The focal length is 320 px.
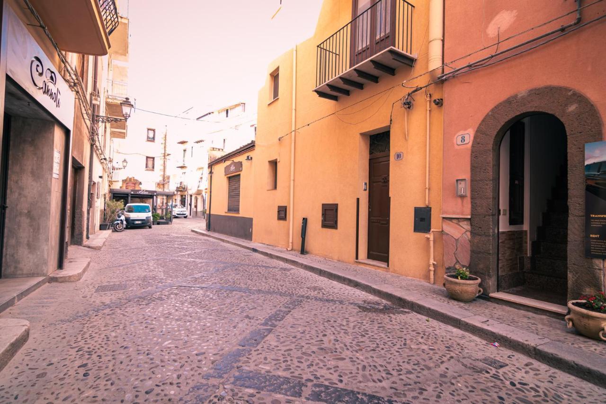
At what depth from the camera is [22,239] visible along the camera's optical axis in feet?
17.9

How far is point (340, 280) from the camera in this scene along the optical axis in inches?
257

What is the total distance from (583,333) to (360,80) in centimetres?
613

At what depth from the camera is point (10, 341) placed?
2904mm

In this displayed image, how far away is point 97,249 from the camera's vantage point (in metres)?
10.3

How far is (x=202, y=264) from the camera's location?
790cm

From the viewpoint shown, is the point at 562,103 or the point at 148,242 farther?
the point at 148,242

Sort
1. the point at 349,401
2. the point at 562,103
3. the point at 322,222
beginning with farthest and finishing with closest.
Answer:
the point at 322,222
the point at 562,103
the point at 349,401

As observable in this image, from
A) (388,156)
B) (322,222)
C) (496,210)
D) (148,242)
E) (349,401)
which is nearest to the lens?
(349,401)

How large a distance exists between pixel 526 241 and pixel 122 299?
6776 millimetres

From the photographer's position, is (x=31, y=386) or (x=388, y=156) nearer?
(x=31, y=386)

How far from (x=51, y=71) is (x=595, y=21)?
7.66 metres

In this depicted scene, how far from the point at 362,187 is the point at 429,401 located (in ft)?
19.1

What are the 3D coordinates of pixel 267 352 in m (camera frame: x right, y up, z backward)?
(-0.34, -1.45, -3.12)

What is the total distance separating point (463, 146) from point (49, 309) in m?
6.61

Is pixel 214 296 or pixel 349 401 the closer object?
pixel 349 401

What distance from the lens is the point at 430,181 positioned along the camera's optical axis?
20.0 ft

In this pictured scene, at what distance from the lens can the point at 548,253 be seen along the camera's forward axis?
5629 millimetres

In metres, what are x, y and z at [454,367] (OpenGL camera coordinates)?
(1.40, -1.53, -2.99)

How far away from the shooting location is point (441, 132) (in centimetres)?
589

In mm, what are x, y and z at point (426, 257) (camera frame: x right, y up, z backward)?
(2332, -1056, -6125)

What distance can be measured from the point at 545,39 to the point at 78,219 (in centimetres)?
1222

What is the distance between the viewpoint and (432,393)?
254 cm
